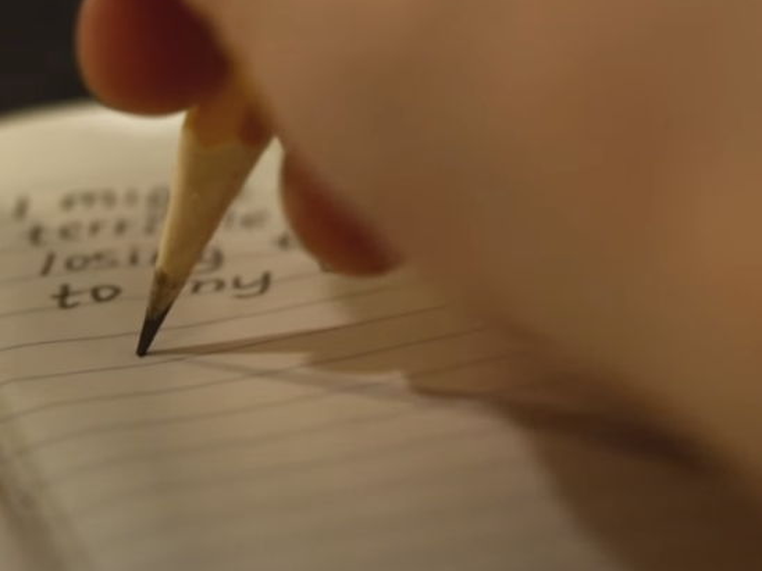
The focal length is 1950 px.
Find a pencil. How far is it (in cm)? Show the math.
Location: (203, 191)
Edges: (141, 354), (244, 79)
Size in the image = √((244 - 141)² + (354 - 79)²) = 294 px
Physical size ≈ 2.5 cm
Depth = focal length × physical size / size in the image = 1950 × 2.5 / 294 = 16.6 cm
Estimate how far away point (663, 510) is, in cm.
16.4
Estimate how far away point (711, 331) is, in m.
0.127
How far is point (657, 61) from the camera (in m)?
0.126
